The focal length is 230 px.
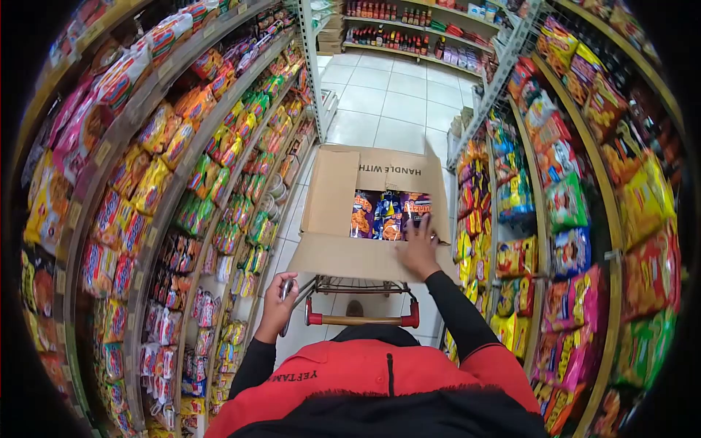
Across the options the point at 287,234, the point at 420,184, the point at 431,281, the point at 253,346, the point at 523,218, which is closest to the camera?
the point at 253,346

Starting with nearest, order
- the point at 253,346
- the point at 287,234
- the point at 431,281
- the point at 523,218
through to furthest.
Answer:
the point at 253,346
the point at 431,281
the point at 523,218
the point at 287,234

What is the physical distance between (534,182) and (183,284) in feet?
4.31

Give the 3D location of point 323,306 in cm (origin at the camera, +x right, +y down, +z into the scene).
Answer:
(-18.2, 54.7, 126.6)

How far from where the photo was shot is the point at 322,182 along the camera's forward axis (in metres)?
0.72

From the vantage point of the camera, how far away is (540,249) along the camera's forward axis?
0.54 metres

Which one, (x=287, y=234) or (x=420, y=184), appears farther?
(x=287, y=234)

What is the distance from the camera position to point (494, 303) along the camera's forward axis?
29.71 inches

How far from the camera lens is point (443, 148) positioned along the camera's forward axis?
5.833ft

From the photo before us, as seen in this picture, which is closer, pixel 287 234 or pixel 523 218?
pixel 523 218

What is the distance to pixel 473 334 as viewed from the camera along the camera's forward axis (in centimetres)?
33.6

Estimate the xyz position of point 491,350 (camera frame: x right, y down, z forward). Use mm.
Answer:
(223, 219, 264)

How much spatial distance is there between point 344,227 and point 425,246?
0.24 m

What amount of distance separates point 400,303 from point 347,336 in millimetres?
864

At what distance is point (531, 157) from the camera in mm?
678

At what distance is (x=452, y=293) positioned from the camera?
410mm

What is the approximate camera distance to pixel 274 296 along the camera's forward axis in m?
0.39

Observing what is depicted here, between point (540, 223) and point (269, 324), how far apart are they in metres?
0.84

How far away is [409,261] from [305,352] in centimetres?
31.6

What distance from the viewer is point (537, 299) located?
483mm

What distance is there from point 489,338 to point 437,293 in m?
0.15

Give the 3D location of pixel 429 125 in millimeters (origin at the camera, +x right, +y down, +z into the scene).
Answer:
(703, -828, 1867)
